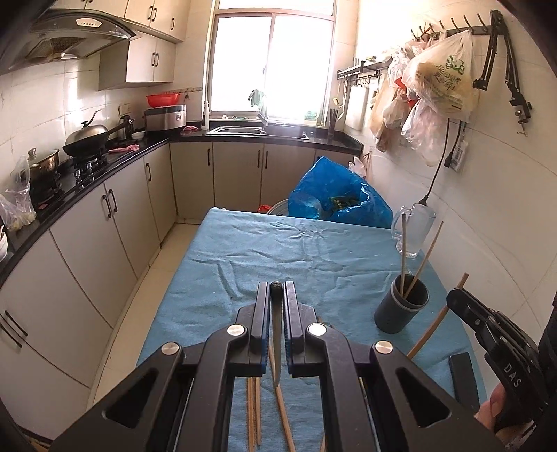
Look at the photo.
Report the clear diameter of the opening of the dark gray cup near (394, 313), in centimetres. 7
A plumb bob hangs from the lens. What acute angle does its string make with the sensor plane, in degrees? 34
